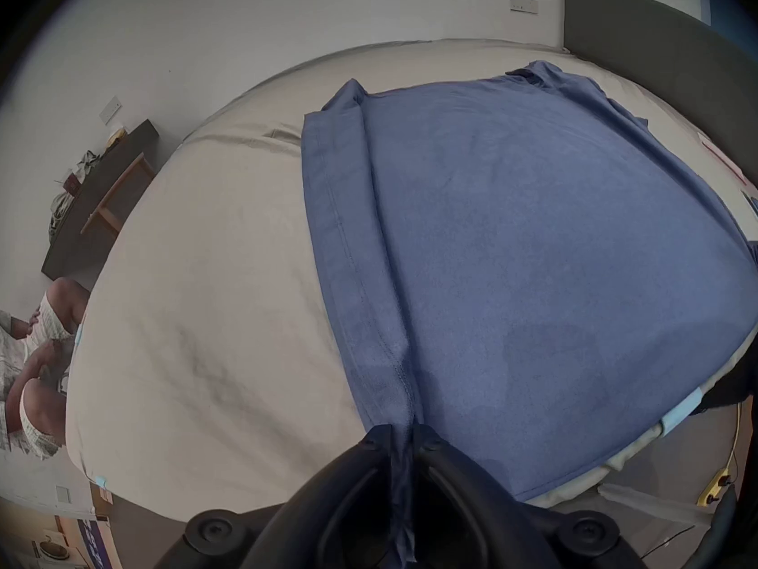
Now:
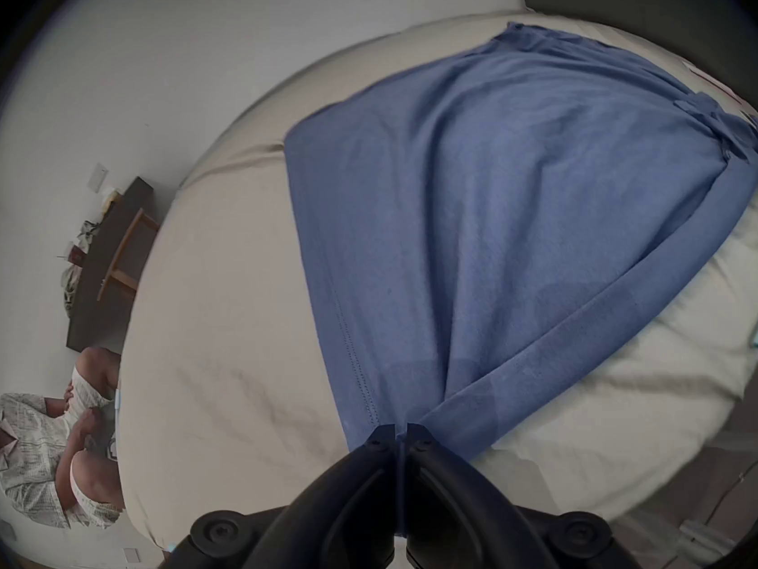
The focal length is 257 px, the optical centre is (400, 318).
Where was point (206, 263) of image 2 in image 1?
[181, 225]
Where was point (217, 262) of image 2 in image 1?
[190, 227]
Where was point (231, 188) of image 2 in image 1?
[224, 157]
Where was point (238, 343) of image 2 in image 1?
[186, 308]
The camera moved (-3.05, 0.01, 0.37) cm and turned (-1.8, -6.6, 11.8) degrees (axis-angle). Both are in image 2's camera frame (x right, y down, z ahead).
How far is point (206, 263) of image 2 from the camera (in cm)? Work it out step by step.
In image 1: (181, 225)
Lens distortion: too large to triangulate
Depth by eye ~ 32.0 cm
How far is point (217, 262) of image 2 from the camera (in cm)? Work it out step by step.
In image 1: (190, 227)
Lens distortion: too large to triangulate
Depth by eye ~ 30.3 cm
